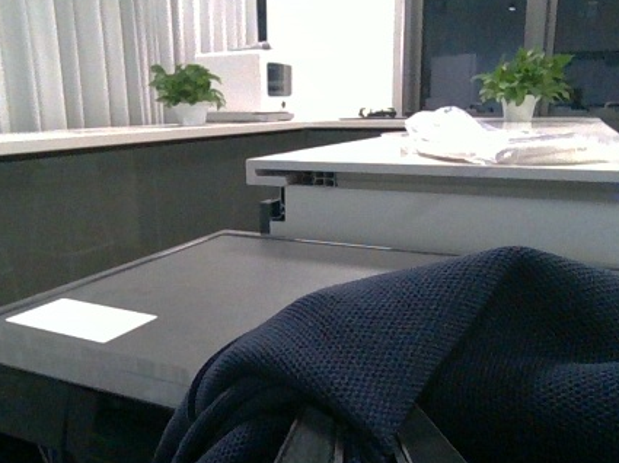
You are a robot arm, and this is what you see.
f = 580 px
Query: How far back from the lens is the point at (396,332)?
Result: 8.8 centimetres from the camera.
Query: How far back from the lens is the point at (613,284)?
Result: 10.1 centimetres from the camera.
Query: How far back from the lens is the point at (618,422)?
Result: 7.9 centimetres from the camera.
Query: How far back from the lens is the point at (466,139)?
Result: 85.1 centimetres from the camera.
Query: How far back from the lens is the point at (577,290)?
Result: 10.0 centimetres from the camera.
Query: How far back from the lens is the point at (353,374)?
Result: 8.2 centimetres from the camera.
